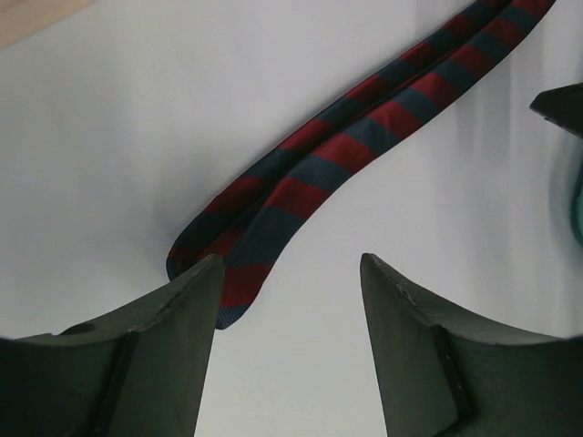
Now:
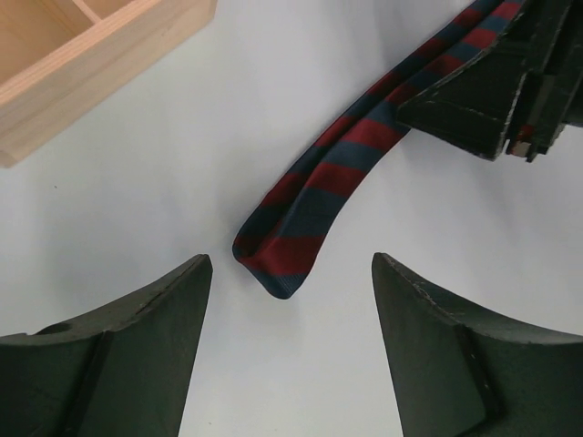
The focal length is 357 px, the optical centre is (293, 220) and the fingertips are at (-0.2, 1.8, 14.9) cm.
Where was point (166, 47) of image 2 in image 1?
out of view
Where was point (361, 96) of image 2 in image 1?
[338, 99]
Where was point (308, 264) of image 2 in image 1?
[251, 295]
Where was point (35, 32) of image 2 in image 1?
out of view
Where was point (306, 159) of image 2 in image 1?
[267, 165]
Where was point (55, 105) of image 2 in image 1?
out of view
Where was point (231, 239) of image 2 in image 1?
[165, 249]
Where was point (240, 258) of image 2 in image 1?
[172, 273]
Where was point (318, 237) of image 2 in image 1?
[267, 263]
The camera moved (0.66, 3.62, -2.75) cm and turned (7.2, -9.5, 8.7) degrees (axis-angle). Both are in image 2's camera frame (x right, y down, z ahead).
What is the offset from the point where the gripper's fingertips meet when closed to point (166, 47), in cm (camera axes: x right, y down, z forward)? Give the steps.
Same point in image 1: out of view, so can't triangulate
Depth ≈ 22.5 cm
Right of the camera = (x - centre x) * depth / focal length = (166 - 293) * 22.5 / 357 = -8.0 cm
Down from the camera = (y - centre y) * depth / focal length = (47 - 220) * 22.5 / 357 = -10.9 cm
Offset = (right, down, depth) - fingertips = (-8.0, -10.9, 22.5) - (-0.2, 1.8, 14.9) = (-7.8, -12.7, 7.6) cm
Between the fingers? no
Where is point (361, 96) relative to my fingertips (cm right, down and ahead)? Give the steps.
Same point in image 1: (338, 99)
Lens distortion: small
Without the rotation = (338, 99) rotated by (-7.2, 9.5, -8.7) degrees = (381, 134)
Disparity in y = 134 - 96 = 38 px
Pixels from centre = 134 - 220 = -86 px
Depth = (focal length * move down - pixels from centre * move ahead) / disparity = (357 * 3.62 - (-86) * (-2.75)) / 38 = (1292.34 - 236.5) / 38 = 1055.84 / 38 = 27.8 cm
Right of the camera = (x - centre x) * depth / focal length = (361 - 293) * 27.8 / 357 = 5.3 cm
Down from the camera = (y - centre y) * depth / focal length = (96 - 220) * 27.8 / 357 = -9.7 cm
Offset = (right, down, depth) - fingertips = (5.3, -9.7, 27.8) - (-0.2, 1.8, 14.9) = (5.5, -11.5, 12.9) cm
Between the fingers? no
